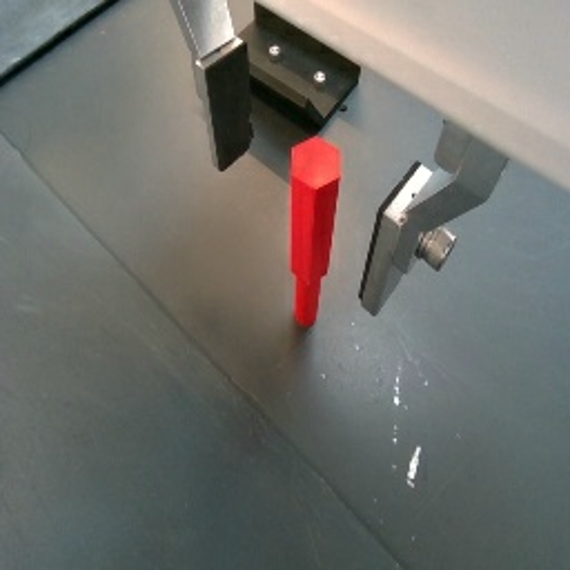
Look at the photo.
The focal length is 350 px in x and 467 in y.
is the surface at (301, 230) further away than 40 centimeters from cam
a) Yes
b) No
b

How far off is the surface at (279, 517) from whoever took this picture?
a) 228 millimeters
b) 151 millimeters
b

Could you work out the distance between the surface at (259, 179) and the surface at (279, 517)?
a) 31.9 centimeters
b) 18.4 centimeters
b

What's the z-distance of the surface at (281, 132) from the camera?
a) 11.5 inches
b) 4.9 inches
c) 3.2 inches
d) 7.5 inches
a

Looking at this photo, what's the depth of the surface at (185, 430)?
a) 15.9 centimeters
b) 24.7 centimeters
a

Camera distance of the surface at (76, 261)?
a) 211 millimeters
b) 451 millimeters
a

